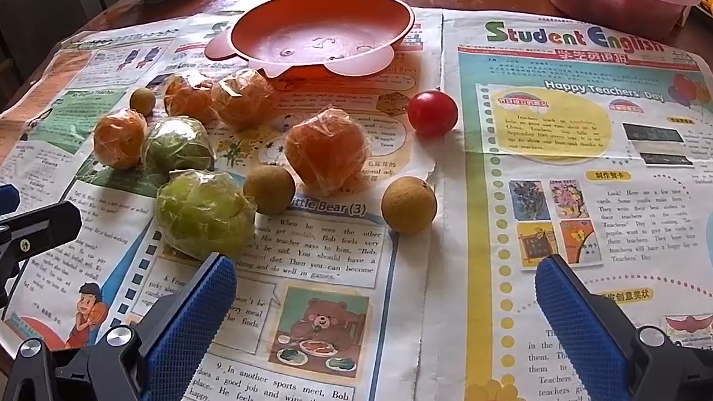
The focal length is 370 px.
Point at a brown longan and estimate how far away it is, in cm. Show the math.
Position in the image: (409, 206)
Endpoints: (400, 178), (417, 233)
Size in pixels = sqrt((417 - 400)^2 + (233 - 178)^2) = 58 px
Physical size ≈ 2.6 cm
Distance from the camera = focal length * physical size / size in pixels = 370 * 2.6 / 58 = 16.6 cm
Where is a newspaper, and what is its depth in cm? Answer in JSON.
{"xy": [601, 217], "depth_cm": 17.1}
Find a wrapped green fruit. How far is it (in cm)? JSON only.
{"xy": [203, 214], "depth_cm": 14.4}
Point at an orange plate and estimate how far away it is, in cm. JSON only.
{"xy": [324, 32], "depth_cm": 31.1}
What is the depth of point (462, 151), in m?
0.21
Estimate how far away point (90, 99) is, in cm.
28.0
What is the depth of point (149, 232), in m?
0.17
